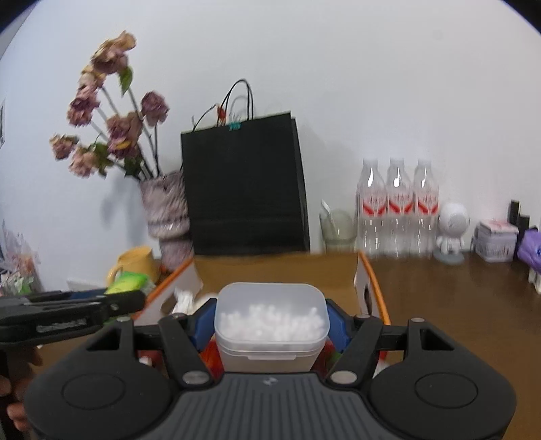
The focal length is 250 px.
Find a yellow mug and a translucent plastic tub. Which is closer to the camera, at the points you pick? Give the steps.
Yellow mug: pixel (138, 260), depth ≈ 51.3 cm
Translucent plastic tub: pixel (282, 352), depth ≈ 10.7 cm
Depths: 10.7 < 51.3
Answer: translucent plastic tub
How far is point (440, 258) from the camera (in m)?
0.487
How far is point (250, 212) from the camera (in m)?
0.502
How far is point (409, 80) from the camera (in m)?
0.412
